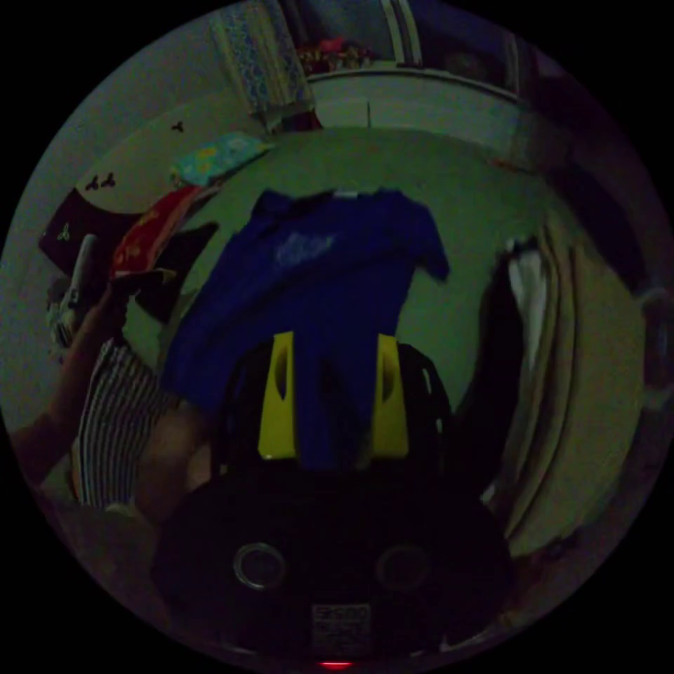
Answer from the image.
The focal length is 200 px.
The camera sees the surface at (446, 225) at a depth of 15.9 in.
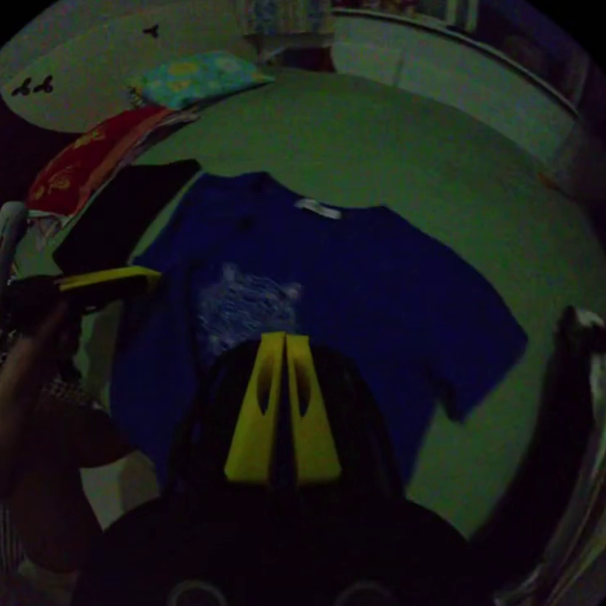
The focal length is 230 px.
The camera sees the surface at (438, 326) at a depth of 12.5 in.
